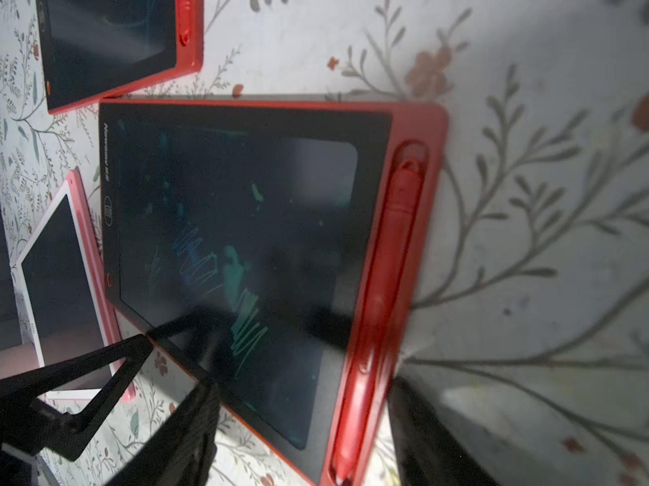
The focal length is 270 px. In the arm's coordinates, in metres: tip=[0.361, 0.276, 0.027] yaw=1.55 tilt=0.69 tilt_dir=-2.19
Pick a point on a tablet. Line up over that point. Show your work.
Tablet: pixel (265, 203)
Spot straight below the gripper: (324, 377)
Offset right in the picture: about -0.027 m
Offset up in the picture: about 0.061 m
Picture right, in the arm's axes = (cos(yaw), sin(yaw)) = (cos(1.55), sin(1.55)) = (0.021, 1.000)
Picture up, in the arm's axes = (-sin(yaw), cos(yaw)) = (-1.000, 0.021)
Move = offset right * picture right + offset up * picture up = -0.027 * (0.021, 1.000) + 0.061 * (-1.000, 0.021) = (-0.062, -0.026) m
New position = tip + move = (0.361, 0.276) + (-0.062, -0.026) = (0.299, 0.250) m
Distance to move = sqrt((-0.062)^2 + (-0.026)^2) = 0.067 m
Lined up to begin with (within 0.02 m)? 0.067 >= 0.02, so no
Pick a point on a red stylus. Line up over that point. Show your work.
Red stylus: pixel (405, 184)
Spot straight below the gripper: (324, 377)
Offset right in the picture: about 0.028 m
Offset up in the picture: about 0.067 m
Picture right, in the arm's axes = (cos(yaw), sin(yaw)) = (cos(1.55), sin(1.55)) = (0.021, 1.000)
Picture up, in the arm's axes = (-sin(yaw), cos(yaw)) = (-1.000, 0.021)
Move = offset right * picture right + offset up * picture up = 0.028 * (0.021, 1.000) + 0.067 * (-1.000, 0.021) = (-0.066, 0.029) m
New position = tip + move = (0.361, 0.276) + (-0.066, 0.029) = (0.295, 0.305) m
Distance to move = sqrt((-0.066)^2 + 0.029^2) = 0.072 m
Lined up to begin with (within 0.02 m)? 0.072 >= 0.02, so no
